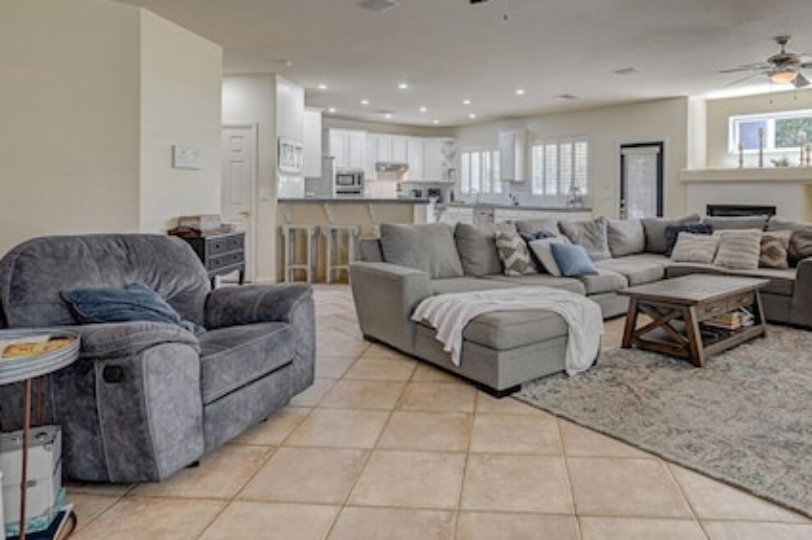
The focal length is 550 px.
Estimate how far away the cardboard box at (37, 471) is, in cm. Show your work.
Edge pixels: (30, 428), (31, 520)
Actual span ≈ 30.1 cm
Span in the image = √((31 - 30)² + (520 - 428)²) = 92 px
Distance = focal length · actual span / span in the image = 550 · 30.1 / 92 = 179.9 cm
